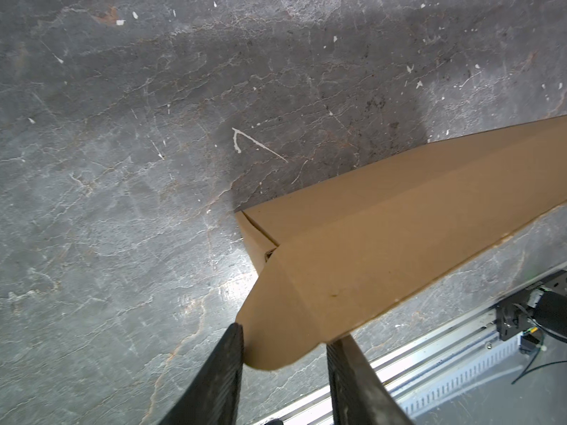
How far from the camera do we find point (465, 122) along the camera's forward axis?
34.7cm

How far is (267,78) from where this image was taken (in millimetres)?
252

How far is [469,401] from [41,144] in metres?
0.711

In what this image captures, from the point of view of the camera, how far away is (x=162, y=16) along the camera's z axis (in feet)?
0.704

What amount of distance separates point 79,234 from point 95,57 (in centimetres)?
14.9

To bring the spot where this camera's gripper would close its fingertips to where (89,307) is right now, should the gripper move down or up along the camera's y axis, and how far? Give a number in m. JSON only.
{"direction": "down", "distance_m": 0.040}

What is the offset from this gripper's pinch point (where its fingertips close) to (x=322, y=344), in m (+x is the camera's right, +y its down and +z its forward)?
(0.053, 0.119, 0.232)

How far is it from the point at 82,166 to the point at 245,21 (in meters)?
0.204

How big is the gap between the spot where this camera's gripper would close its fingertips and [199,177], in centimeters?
19.3

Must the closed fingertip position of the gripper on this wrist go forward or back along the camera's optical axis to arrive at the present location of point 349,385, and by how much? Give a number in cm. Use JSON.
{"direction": "back", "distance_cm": 3.3}

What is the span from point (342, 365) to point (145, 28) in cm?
28.3

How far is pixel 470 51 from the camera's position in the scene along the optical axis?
329mm

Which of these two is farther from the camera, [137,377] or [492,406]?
[492,406]

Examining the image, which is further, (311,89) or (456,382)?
(456,382)

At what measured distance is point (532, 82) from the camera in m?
0.379

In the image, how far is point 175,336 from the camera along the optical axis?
0.267 m

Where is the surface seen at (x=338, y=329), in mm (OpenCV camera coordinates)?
(17, 34, 76)

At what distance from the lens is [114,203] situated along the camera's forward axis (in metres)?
0.229

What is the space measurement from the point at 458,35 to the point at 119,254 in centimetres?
49.2

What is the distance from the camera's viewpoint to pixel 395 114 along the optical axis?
308 mm

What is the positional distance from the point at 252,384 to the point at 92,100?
335 mm

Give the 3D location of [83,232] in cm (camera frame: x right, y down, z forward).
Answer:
(-18.6, 1.7, 22.6)

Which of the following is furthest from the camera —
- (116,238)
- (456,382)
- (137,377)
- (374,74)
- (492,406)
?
(492,406)

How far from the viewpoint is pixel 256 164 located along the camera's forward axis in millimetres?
263

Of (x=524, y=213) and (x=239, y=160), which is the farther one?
(x=239, y=160)

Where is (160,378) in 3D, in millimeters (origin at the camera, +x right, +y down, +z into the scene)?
(-134, 170, 270)

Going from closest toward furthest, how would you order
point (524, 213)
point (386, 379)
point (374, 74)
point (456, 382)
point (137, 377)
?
point (524, 213) → point (137, 377) → point (374, 74) → point (386, 379) → point (456, 382)
